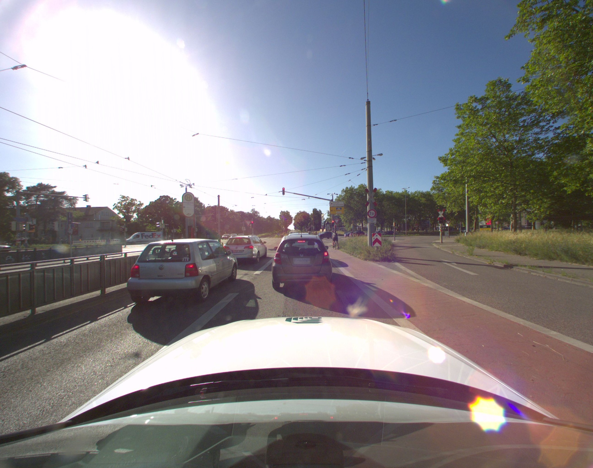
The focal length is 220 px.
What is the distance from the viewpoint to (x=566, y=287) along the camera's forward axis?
239 inches

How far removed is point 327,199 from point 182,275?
86.6 ft

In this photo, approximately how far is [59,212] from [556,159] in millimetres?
100185

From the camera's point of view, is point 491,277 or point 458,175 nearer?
point 491,277

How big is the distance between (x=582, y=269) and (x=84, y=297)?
15.4m

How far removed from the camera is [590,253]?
27.9ft

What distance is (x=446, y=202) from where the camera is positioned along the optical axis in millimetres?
46812

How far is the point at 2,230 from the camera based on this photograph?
56471 millimetres

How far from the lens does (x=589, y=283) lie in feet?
20.8

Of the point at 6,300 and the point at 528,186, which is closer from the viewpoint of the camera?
the point at 6,300

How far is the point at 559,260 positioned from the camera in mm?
9734

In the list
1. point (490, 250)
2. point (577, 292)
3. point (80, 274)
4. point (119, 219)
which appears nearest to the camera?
point (80, 274)

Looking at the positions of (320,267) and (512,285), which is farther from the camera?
(512,285)

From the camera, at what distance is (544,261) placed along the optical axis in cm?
975

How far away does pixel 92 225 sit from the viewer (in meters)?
64.6

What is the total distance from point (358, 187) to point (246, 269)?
7169cm

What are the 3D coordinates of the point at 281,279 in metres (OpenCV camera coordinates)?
(-0.47, 1.16, 5.64)

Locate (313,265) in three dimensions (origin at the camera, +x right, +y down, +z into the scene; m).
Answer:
(0.33, 0.86, 5.88)

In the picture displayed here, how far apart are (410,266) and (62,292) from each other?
1123 cm

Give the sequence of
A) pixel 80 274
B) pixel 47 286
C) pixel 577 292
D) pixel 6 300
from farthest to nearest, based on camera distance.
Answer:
pixel 577 292 → pixel 80 274 → pixel 47 286 → pixel 6 300

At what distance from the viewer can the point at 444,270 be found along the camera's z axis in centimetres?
881

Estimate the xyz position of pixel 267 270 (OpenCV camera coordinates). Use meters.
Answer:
(-1.40, 1.57, 9.24)

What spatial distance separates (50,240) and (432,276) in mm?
90208
